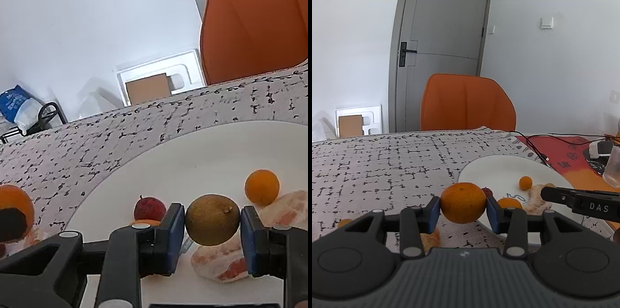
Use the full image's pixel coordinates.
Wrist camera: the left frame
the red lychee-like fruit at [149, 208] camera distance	10 in
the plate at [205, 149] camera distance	11 in
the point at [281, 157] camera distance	9 in
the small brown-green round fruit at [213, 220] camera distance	5 in
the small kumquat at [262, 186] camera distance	9 in
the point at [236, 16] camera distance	25 in
